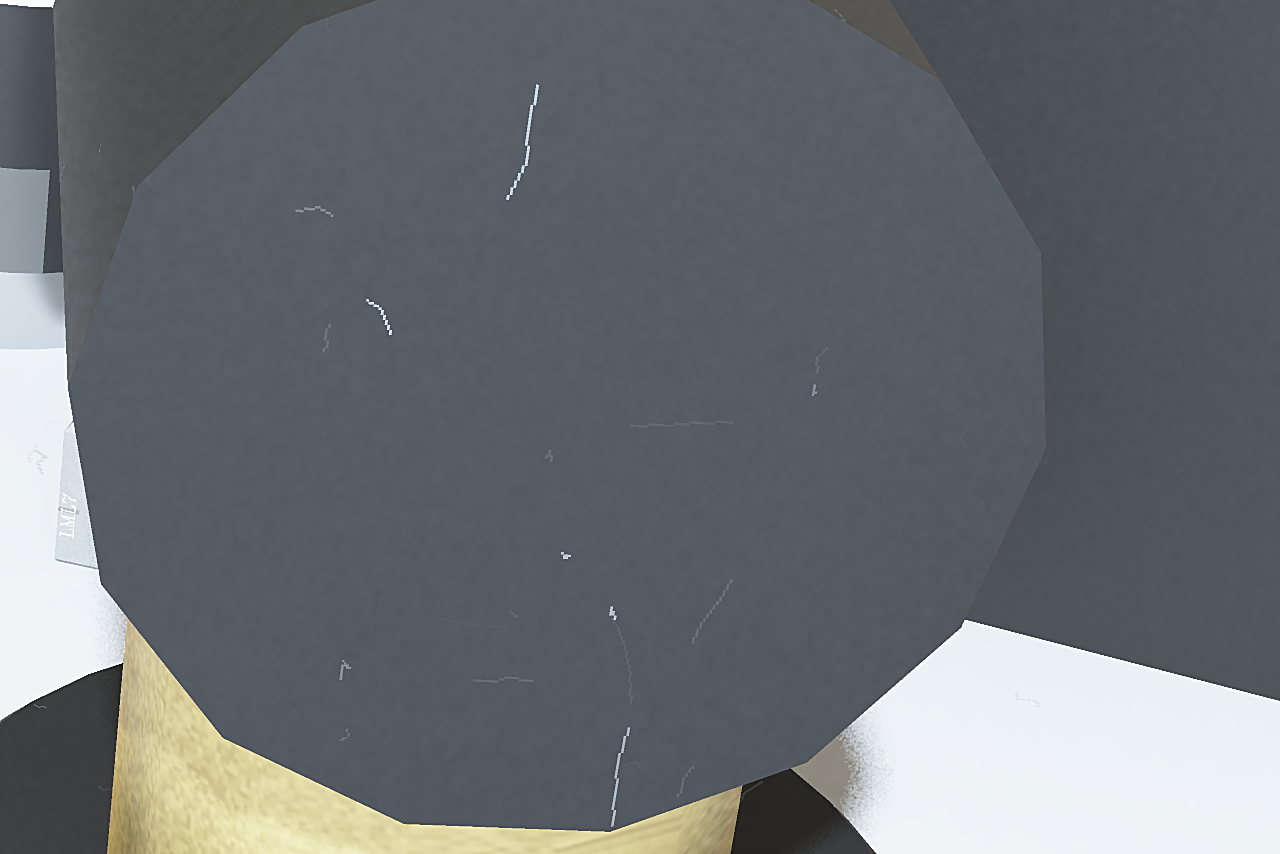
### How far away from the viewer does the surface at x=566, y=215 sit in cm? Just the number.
34.4

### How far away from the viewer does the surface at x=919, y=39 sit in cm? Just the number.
55.8

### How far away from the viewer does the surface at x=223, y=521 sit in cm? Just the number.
35.3

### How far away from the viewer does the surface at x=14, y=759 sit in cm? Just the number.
45.1

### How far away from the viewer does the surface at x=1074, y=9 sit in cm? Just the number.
54.9

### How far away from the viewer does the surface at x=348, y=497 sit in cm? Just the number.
35.4

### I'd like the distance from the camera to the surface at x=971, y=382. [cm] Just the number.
35.9

